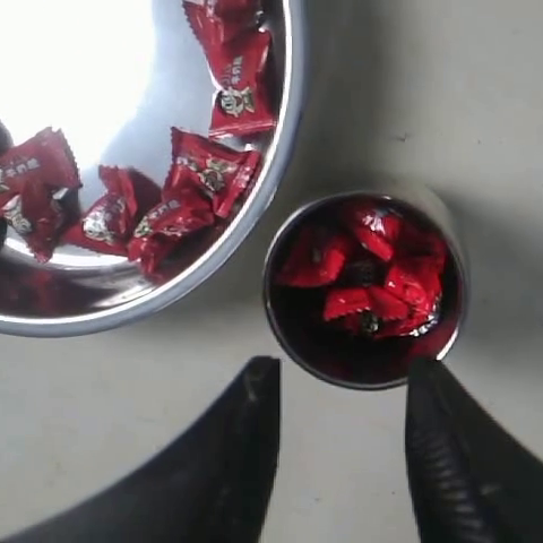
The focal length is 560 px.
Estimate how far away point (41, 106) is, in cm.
25.8
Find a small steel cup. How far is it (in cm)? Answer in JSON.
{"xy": [352, 362], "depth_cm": 19.1}
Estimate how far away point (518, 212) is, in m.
0.239
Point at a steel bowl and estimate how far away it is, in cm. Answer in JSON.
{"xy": [115, 74], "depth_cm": 25.1}
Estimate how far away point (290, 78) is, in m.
0.205
